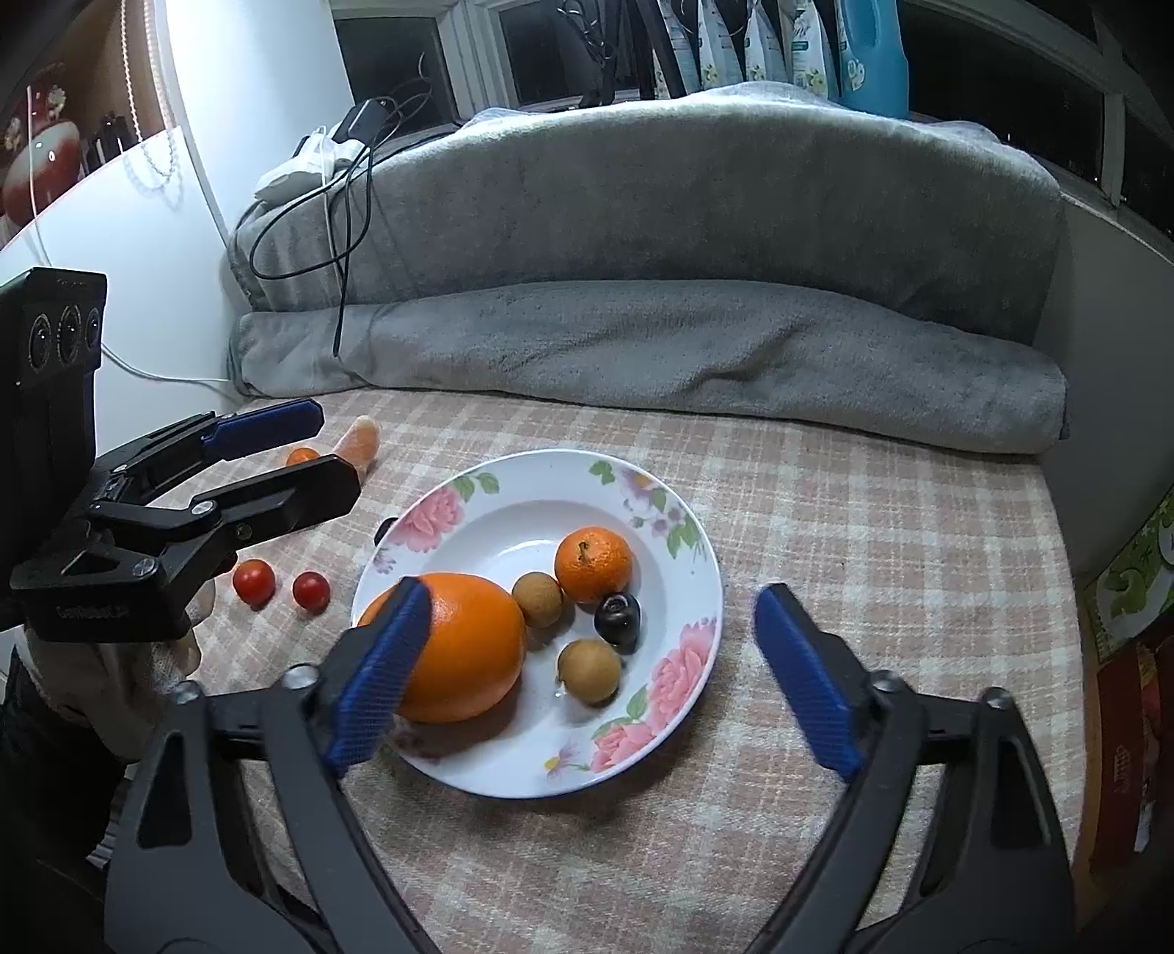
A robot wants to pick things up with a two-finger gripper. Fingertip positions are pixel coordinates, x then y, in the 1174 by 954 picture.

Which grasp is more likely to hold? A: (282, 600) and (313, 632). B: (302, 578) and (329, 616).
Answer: B

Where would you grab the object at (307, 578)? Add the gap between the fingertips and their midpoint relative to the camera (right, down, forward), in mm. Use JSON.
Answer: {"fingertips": [[313, 627], [321, 564]], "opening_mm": 47, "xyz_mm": [-172, 83, 239]}

